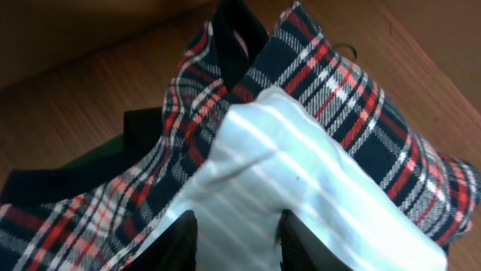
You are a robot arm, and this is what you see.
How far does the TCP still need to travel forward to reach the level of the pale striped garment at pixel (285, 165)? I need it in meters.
~0.006 meters
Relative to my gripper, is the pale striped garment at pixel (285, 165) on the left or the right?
right
